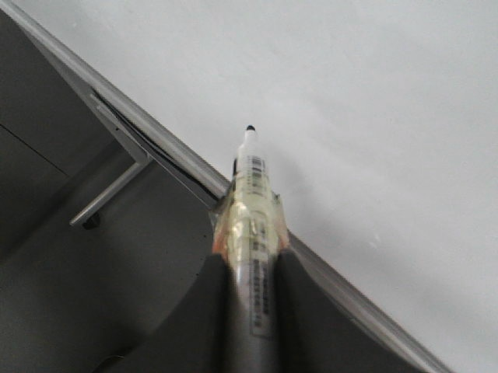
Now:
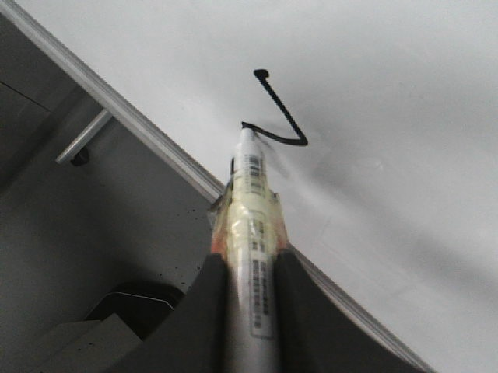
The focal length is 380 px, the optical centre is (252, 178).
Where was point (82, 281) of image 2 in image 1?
[80, 347]
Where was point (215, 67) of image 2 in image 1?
[255, 110]
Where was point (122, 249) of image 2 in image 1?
[124, 313]
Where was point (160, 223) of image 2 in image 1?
[164, 287]
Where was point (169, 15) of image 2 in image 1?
[225, 77]
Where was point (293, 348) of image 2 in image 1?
on the gripper
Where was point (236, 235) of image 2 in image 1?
moved
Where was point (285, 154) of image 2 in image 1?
[304, 169]
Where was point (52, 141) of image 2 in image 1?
[66, 205]
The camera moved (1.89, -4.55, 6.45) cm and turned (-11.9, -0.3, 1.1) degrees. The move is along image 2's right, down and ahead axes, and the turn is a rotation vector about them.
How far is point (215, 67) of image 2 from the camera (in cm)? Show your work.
In image 1: (255, 110)
Lens distortion: small
Corrected for the turn = (255, 110) rotated by (11.9, 0.3, -1.1) degrees = (255, 24)
Disparity in y = 24 - 67 = -43 px
Pixels from centre = 24 - 178 = -154 px
Depth = (focal length * move down - pixels from centre * move ahead) / disparity = (380 * (-4.55) - (-154) * 6.45) / (-43) = (-1729 - (-993.3)) / (-43) = -735.7 / (-43) = 17.1 cm
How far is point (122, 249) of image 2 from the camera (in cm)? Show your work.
In image 1: (124, 313)
Lens distortion: small
Corrected for the turn = (124, 313) rotated by (11.9, 0.3, -1.1) degrees = (134, 231)
Disparity in y = 231 - 249 = -18 px
Pixels from centre = 231 - 178 = 53 px
Depth = (focal length * move down - pixels from centre * move ahead) / disparity = (380 * (-4.55) - 53 * 6.45) / (-18) = (-1729 - 341.85) / (-18) = -2070.85 / (-18) = 115.0 cm
